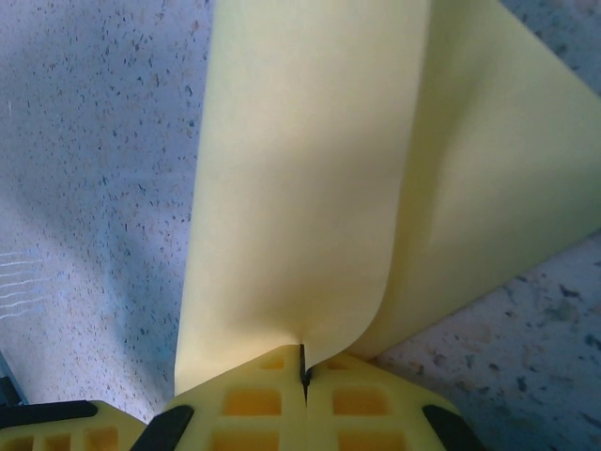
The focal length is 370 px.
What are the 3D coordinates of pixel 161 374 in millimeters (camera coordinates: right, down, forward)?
(-61, 64, 160)

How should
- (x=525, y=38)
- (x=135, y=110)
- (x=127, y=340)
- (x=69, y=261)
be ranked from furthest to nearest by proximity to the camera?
(x=69, y=261)
(x=127, y=340)
(x=135, y=110)
(x=525, y=38)

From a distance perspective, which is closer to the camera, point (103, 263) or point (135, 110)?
point (135, 110)

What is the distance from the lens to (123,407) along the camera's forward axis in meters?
0.20

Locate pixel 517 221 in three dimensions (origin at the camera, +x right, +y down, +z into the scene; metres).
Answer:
(0.036, -0.001, 0.060)

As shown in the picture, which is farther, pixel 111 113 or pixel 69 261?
pixel 69 261

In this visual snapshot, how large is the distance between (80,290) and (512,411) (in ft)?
0.77

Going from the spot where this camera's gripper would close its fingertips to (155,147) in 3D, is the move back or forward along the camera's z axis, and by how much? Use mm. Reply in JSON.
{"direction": "forward", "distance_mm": 48}

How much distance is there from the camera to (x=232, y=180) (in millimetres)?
96

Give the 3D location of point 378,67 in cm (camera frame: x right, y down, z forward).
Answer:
(1.4, -3.0, 6.9)

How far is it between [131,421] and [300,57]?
0.13 m

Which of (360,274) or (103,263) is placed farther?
(103,263)

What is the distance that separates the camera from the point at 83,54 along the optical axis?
0.18 meters

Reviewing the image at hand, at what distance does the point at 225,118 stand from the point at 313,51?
0.099 ft

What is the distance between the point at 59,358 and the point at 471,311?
31.5 centimetres

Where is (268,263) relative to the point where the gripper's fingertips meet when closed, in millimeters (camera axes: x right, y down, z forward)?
(-10, -26, 2)

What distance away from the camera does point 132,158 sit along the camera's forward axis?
15.5 cm

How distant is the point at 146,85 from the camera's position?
140 millimetres

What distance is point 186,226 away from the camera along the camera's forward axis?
13.2 cm

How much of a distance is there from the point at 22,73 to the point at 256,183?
267 millimetres

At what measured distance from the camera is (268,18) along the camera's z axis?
3.20 inches

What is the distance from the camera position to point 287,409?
0.06 m

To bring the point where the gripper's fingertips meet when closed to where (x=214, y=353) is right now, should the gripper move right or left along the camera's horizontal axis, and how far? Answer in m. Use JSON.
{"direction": "left", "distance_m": 0.029}

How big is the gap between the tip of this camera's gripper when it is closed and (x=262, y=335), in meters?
0.02

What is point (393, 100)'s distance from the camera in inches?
2.69

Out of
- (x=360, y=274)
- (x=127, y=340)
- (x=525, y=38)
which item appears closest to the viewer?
(x=525, y=38)
